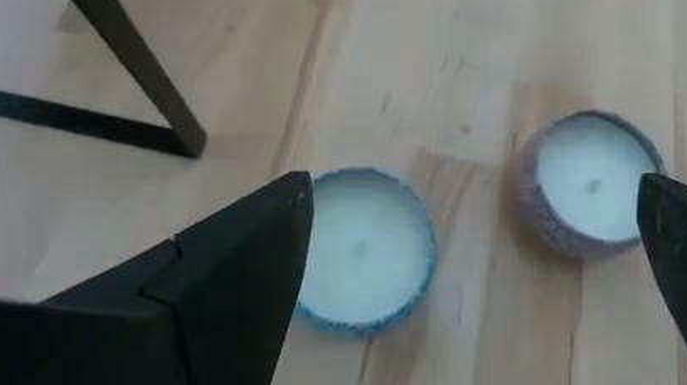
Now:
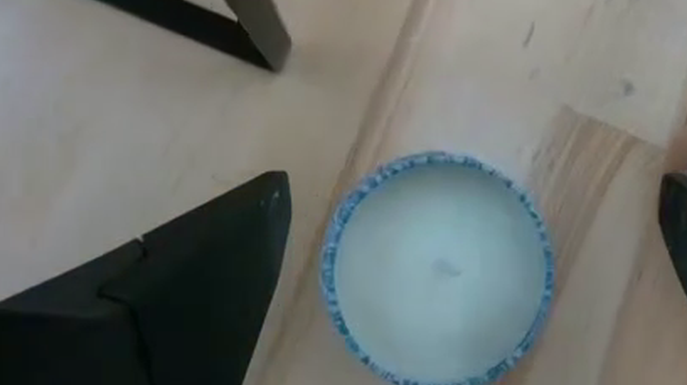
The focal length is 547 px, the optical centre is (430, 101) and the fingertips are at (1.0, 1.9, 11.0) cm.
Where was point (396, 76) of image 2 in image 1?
[289, 147]
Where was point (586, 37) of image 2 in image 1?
[429, 99]
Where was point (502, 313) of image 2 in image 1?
[405, 272]
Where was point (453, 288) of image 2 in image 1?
[370, 260]
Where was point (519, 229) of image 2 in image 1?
[411, 215]
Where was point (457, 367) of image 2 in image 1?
[375, 309]
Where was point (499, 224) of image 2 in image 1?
[396, 213]
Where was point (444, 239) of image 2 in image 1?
[359, 227]
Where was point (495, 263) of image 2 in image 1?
[397, 240]
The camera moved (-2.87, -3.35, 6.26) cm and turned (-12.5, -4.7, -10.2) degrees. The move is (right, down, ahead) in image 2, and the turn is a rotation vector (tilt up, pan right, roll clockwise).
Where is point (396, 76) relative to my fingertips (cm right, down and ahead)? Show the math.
Match in image 1: (289, 147)
Lens distortion: small
Corrected for the turn = (289, 147) rotated by (12.5, 4.7, 10.2) degrees = (339, 6)
Parallax in y = 6 - 76 = -70 px
Pixels from centre = 6 - 101 = -95 px
Depth = (focal length * move down - pixels from centre * move ahead) / parallax = (547 * (-3.35) - (-95) * 6.26) / (-70) = (-1832.45 - (-594.7)) / (-70) = -1237.75 / (-70) = 17.7 cm
Right of the camera = (x - centre x) * depth / focal length = (396 - 430) * 17.7 / 547 = -1.1 cm
Down from the camera = (y - centre y) * depth / focal length = (76 - 101) * 17.7 / 547 = -0.8 cm
From the fingertips = (right, down, depth) - fingertips = (-1.1, -0.8, 17.7) - (1.0, 1.9, 11.0) = (-2.1, -2.7, 6.7) cm
Would closing now pinch that exact spot? no
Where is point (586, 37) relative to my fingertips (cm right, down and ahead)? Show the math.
Match in image 1: (429, 99)
Lens distortion: small
Corrected for the turn = (429, 99) rotated by (12.5, 4.7, 10.2) degrees = (486, -18)
Parallax in x = 486 - 586 = -100 px
Pixels from centre = 486 - 430 = 56 px
Depth = (focal length * move right - pixels from centre * move ahead) / parallax = (547 * (-2.87) - 56 * 6.26) / (-100) = (-1569.89 - 350.56) / (-100) = -1920.45 / (-100) = 19.2 cm
Right of the camera = (x - centre x) * depth / focal length = (586 - 430) * 19.2 / 547 = 5.5 cm
Down from the camera = (y - centre y) * depth / focal length = (37 - 101) * 19.2 / 547 = -2.2 cm
From the fingertips = (right, down, depth) - fingertips = (5.5, -2.2, 19.2) - (1.0, 1.9, 11.0) = (4.5, -4.1, 8.2) cm
Would closing now pinch that exact spot? no
